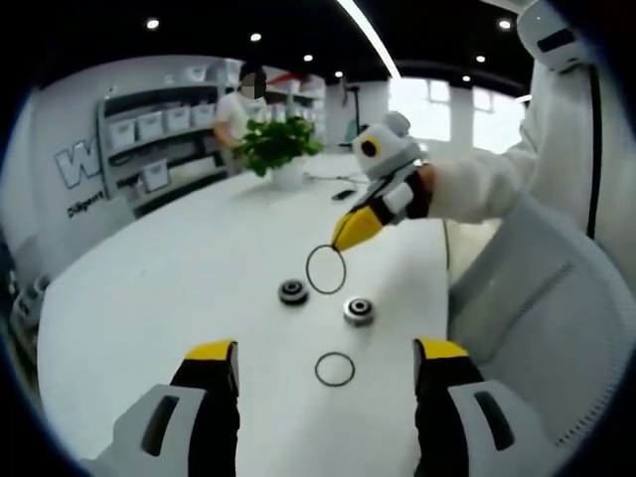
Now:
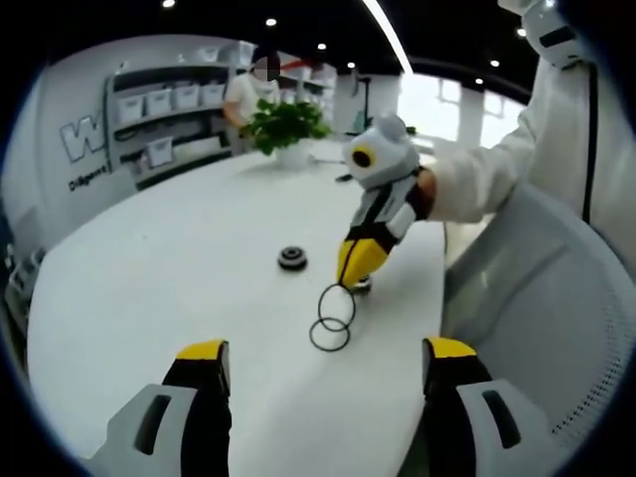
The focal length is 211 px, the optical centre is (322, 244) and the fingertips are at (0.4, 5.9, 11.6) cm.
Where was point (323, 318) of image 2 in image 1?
[327, 353]
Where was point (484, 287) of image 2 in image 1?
[488, 305]
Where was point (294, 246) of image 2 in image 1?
[294, 280]
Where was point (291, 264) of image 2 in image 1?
[292, 299]
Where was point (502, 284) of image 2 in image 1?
[506, 304]
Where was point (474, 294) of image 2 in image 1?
[478, 311]
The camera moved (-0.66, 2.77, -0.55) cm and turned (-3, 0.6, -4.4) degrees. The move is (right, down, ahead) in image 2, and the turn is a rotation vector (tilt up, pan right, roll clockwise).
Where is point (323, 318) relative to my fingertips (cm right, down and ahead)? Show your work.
Same point in image 1: (327, 353)
Lens distortion: too large to triangulate
Depth by eye ≈ 23.2 cm
Right of the camera ≈ 0.1 cm
Down from the camera ≈ 8.5 cm
From the fingertips = (right, down, depth) − fingertips = (0.1, 8.5, 23.2) − (0.4, 5.9, 11.6) = (-0.3, 2.6, 11.6) cm
Would the fingertips close on that exact spot? no
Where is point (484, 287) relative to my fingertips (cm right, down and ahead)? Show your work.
Same point in image 1: (488, 305)
Lens distortion: too large to triangulate
Depth by eye ≈ 21.5 cm
Right of the camera ≈ 21.3 cm
Down from the camera ≈ 5.7 cm
From the fingertips = (right, down, depth) − fingertips = (21.3, 5.7, 21.5) − (0.4, 5.9, 11.6) = (20.9, -0.2, 9.9) cm
Would the fingertips close on that exact spot? no
